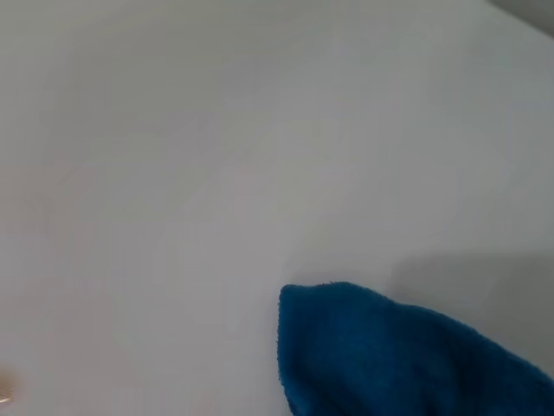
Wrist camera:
Determine whether the spot at column 238, row 16 is located at a distance greater than 480 millimeters from the camera.
Answer: nope
What distance is the spot at column 196, row 125 from the camera at (millimeters)? Tell me briefly.
Answer: Close to 328 millimeters.
Say how far the spot at column 291, row 114 is from the spot at column 342, row 178. Give it in millimeters. Tell me briefly.
Answer: approx 53 millimeters
Is the spot at column 291, row 114 less than 150 millimeters out from the lens?
Answer: nope
Estimate depth: the spot at column 342, row 178. Give it in millimeters. Tell me briefly.
Answer: 318 millimeters or so.
